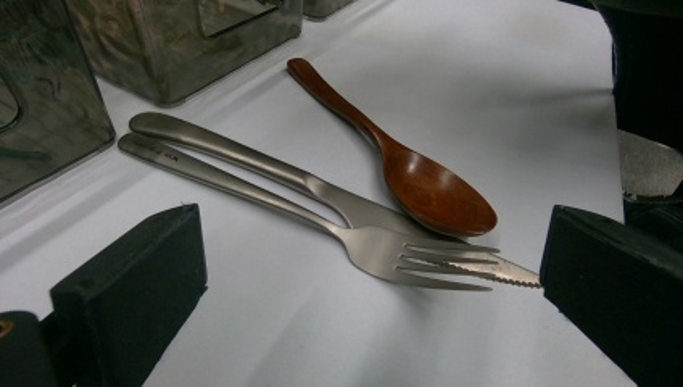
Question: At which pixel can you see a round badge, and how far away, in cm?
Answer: Can't see any round badge.

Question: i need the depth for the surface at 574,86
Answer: 30.9 centimetres.

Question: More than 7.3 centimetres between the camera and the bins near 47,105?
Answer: Yes.

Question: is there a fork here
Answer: Yes.

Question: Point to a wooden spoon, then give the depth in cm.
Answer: 418,186, 17.8 centimetres

